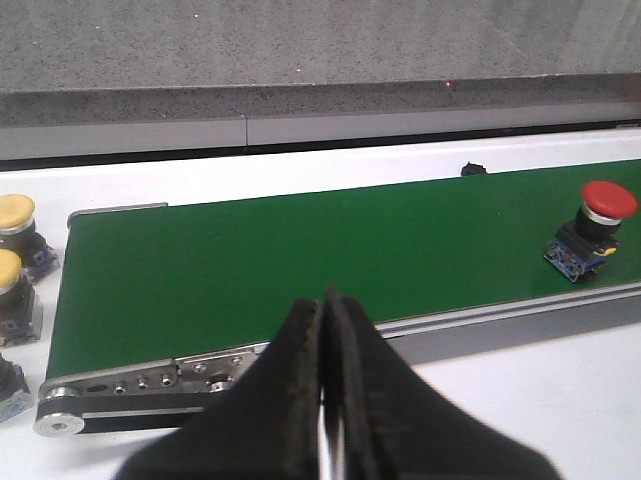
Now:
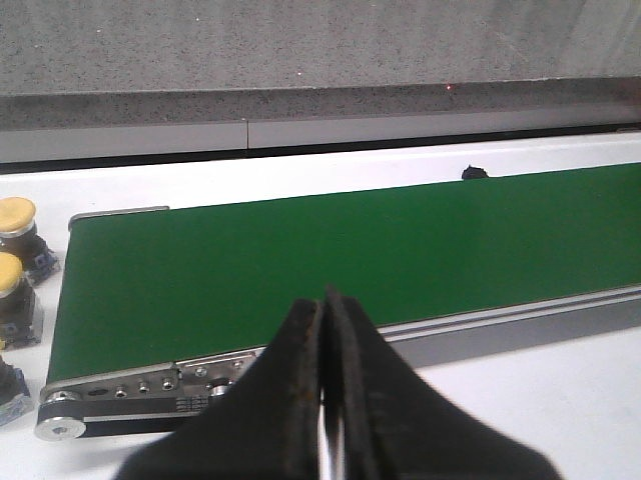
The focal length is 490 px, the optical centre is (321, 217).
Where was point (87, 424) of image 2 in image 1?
[86, 420]
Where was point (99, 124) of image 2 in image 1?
[98, 121]
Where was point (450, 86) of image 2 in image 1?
[449, 83]
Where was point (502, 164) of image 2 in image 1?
[501, 161]
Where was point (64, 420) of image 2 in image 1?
[63, 416]
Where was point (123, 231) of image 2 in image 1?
[122, 228]
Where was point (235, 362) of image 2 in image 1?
[234, 358]
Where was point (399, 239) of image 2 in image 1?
[397, 236]
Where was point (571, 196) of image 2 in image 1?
[570, 193]
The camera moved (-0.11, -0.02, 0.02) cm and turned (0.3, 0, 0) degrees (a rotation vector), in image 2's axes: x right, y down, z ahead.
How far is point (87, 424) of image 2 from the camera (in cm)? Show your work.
Match in image 1: (86, 420)
Lens distortion: small
With the camera's turn undone = (86, 420) rotated by (-0.3, 0, 0) degrees = (85, 423)
Shift in x = 85 - 87 = -2 px, too small to triangulate
Depth by eye ~ 30.2 cm
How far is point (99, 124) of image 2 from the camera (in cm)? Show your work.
Match in image 1: (98, 121)
Lens distortion: small
With the camera's turn undone = (98, 121) rotated by (-0.3, 0, 0) degrees = (98, 124)
Shift in x = 98 - 99 = -1 px, too small to triangulate
Depth by eye ~ 52.6 cm
